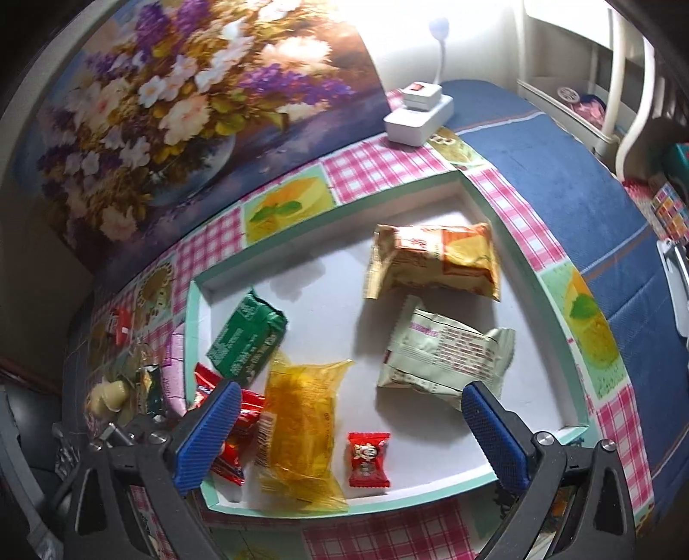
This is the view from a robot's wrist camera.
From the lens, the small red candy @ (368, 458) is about 15 cm away.
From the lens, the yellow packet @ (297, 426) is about 15 cm away.
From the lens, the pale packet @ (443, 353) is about 16 cm away.
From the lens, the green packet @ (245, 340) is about 20 cm away.
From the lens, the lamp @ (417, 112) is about 25 cm away.
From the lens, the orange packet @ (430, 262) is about 16 cm away.
